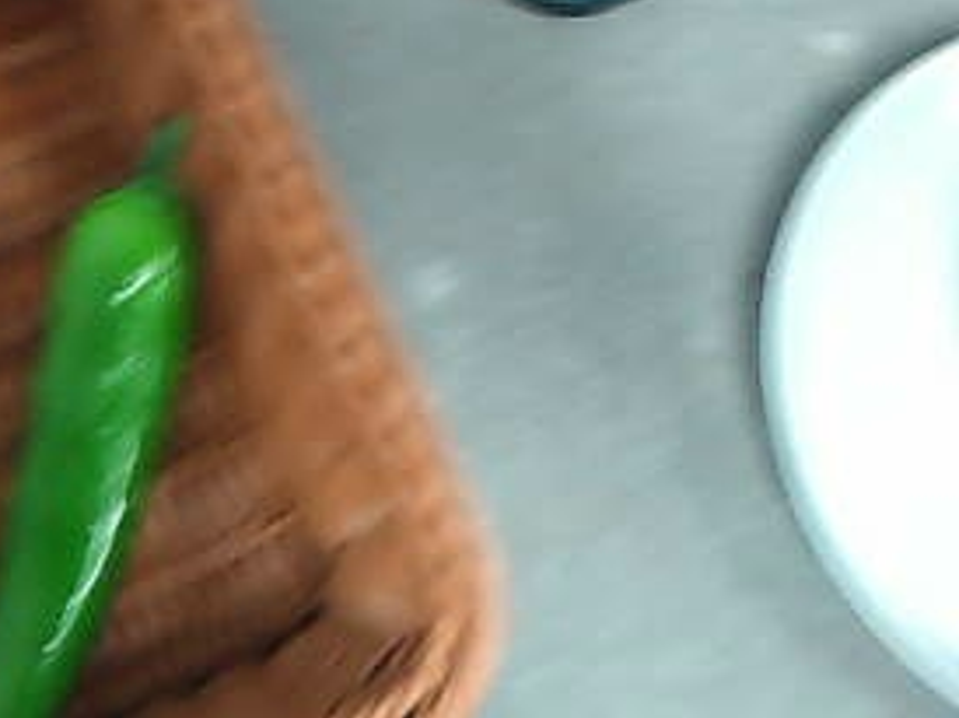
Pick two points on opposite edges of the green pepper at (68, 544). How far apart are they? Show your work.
Real span ≈ 2.7 cm
Opposite edges: (5, 524), (125, 562)
Apparent span = √((125 - 5)² + (562 - 524)²) = 126 px
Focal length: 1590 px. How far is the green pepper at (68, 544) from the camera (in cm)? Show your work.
Distance from the camera = focal length · real span / apparent span = 1590 · 2.7 / 126 = 34.1 cm
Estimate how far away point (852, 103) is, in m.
0.414
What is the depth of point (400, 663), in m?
0.317
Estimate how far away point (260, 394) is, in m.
0.363
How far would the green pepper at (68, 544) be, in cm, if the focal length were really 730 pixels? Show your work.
Distance from the camera = focal length · real span / apparent span = 730 · 2.7 / 126 = 15.6 cm
